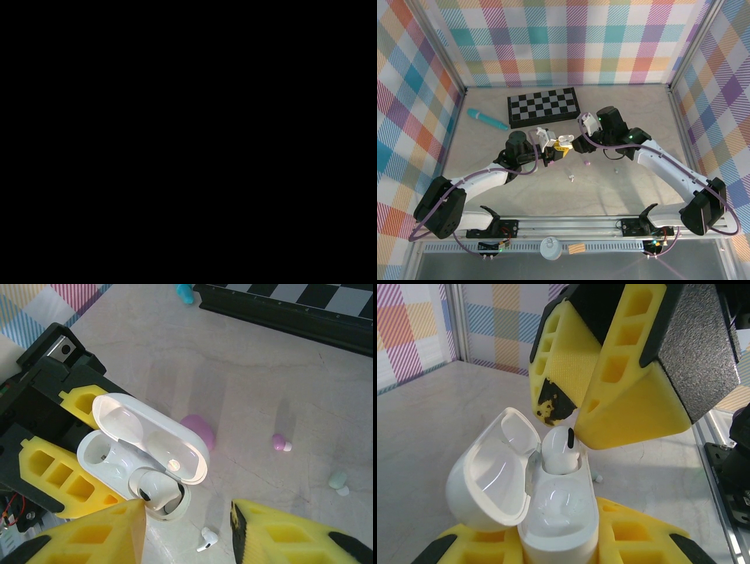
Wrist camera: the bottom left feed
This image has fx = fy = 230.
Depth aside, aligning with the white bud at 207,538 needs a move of 2.7 centimetres right and 18.2 centimetres down.
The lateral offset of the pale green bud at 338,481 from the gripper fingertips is 17.0 centimetres right.
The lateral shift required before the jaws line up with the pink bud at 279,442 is 11.9 centimetres right.
